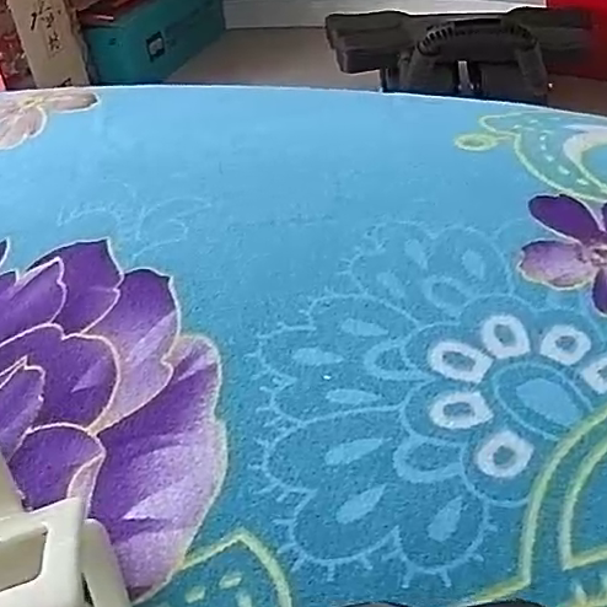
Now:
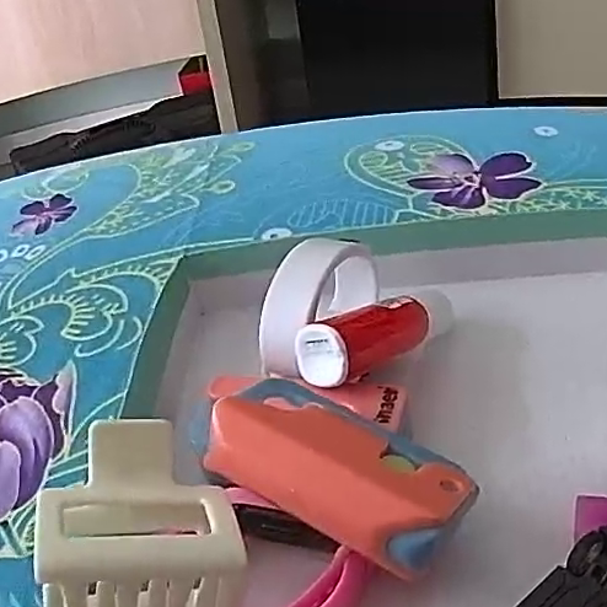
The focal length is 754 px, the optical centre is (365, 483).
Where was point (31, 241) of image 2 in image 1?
[593, 324]
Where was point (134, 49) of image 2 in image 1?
out of view
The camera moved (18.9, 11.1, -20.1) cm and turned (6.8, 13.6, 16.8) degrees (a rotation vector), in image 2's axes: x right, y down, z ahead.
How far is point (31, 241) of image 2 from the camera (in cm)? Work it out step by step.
In image 1: (593, 324)
Lens distortion: too large to triangulate
Depth by eye ≈ 37.7 cm
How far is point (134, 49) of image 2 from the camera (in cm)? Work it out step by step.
In image 1: out of view, so can't triangulate
Depth by eye ≈ 125.2 cm
